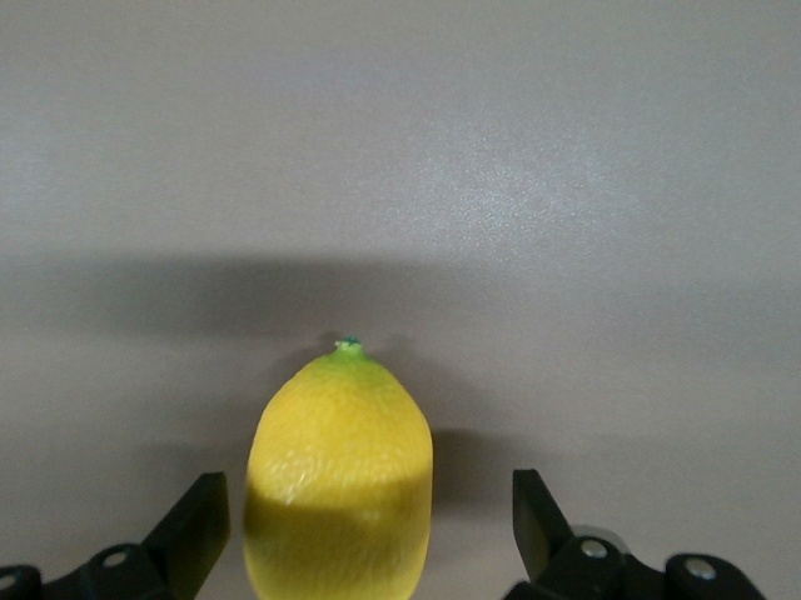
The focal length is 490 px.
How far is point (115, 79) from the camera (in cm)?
16.9
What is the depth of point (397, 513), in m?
0.135
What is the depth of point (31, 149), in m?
0.172
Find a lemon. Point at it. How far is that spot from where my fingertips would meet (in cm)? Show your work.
Where the fingertips would meet: pixel (371, 478), depth ≈ 16.4 cm
Lemon: pixel (338, 505), depth ≈ 12.9 cm
Ahead = object depth - fingertip depth = 12.9 - 16.4 = -3.5 cm
Right of the fingertips ≈ -0.7 cm
Down from the fingertips ≈ -0.5 cm
Straight-line distance = sqrt(ahead^2 + right^2 + down^2) = sqrt((-3.5)^2 + (-0.7)^2 + (-0.5)^2) = 3.6 cm
